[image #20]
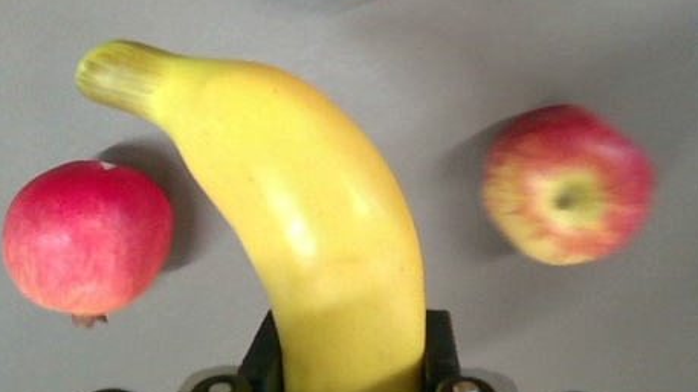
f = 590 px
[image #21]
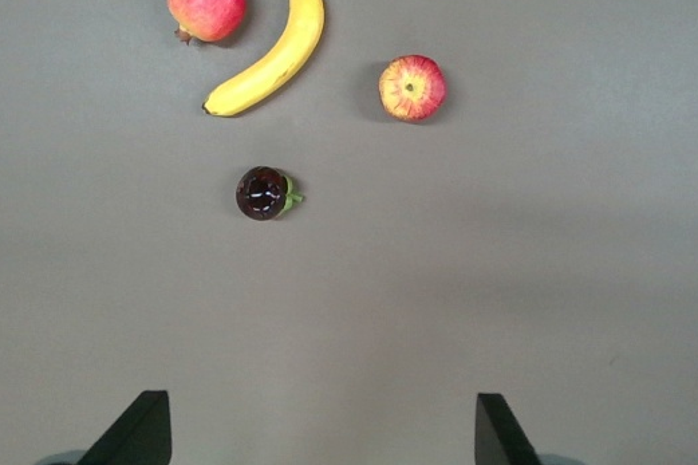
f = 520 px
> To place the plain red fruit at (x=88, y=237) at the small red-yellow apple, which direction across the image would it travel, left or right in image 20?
right
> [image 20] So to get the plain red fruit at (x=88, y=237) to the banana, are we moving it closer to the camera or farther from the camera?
closer
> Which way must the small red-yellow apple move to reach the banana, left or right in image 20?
left
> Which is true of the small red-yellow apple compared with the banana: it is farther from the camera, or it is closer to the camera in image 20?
farther
